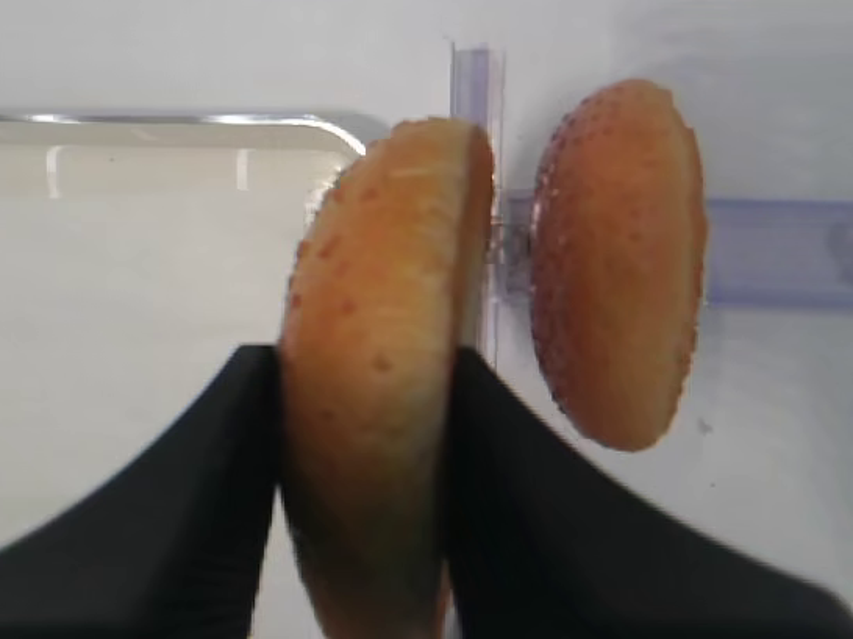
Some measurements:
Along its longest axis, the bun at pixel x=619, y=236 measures 4 in.
